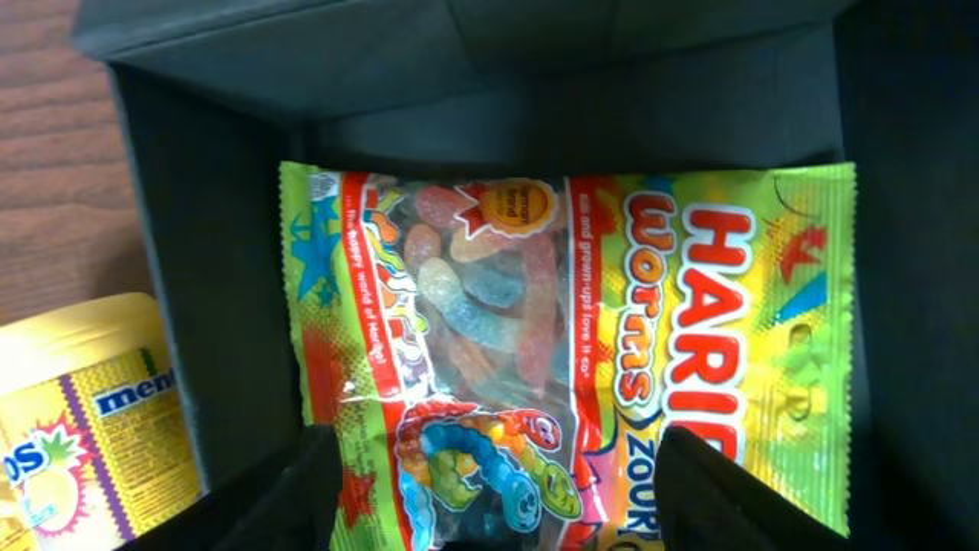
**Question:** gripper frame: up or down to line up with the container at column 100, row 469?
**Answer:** Down.

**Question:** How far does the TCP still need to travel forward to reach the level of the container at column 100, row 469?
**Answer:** 3.8 cm.

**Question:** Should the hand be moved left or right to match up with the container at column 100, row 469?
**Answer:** Left.

